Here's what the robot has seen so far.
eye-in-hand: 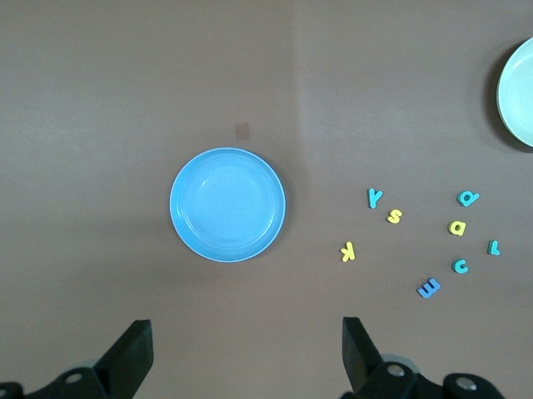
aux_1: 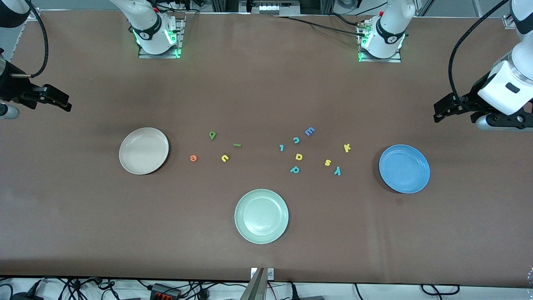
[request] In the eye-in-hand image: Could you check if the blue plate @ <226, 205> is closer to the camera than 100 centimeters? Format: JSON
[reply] {"result": true}
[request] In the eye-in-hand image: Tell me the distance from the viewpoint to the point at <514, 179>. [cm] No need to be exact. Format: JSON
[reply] {"result_cm": 57}
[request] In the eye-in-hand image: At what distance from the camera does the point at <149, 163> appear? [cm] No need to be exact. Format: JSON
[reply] {"result_cm": 57}
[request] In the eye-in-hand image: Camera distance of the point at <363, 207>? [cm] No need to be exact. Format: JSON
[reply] {"result_cm": 57}
